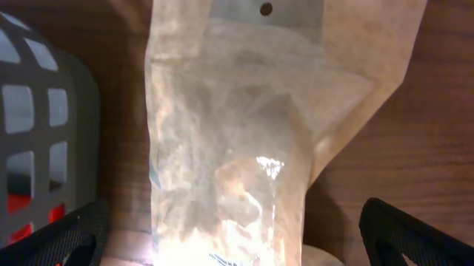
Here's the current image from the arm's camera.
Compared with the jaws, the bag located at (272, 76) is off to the right.
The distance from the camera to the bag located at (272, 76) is 140 millimetres.
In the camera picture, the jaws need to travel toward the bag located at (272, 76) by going up.
